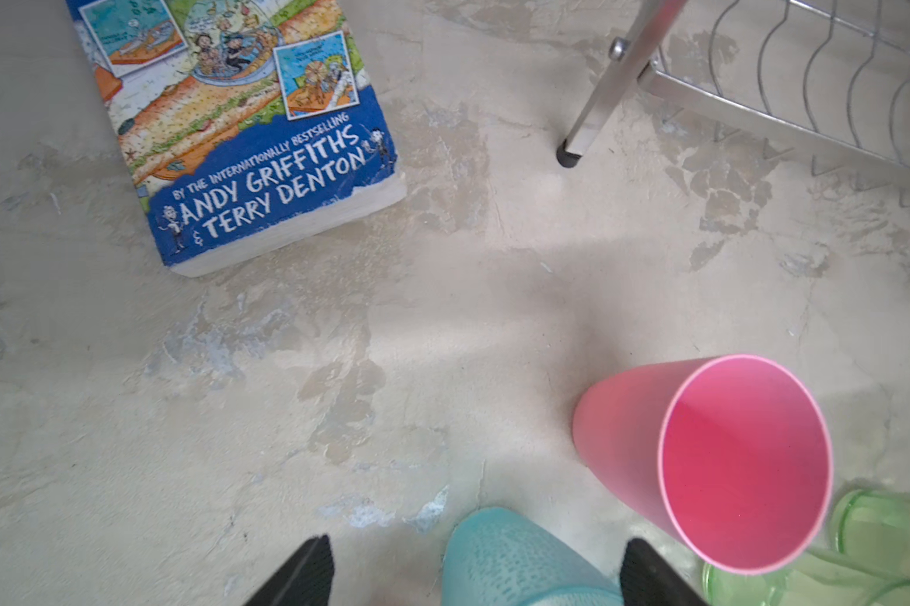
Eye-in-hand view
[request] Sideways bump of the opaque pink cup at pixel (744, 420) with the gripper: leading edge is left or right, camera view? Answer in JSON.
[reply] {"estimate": "right"}
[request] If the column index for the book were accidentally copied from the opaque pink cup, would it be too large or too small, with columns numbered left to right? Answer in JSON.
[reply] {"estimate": "too large"}
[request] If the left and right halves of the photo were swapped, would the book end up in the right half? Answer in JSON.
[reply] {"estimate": "yes"}
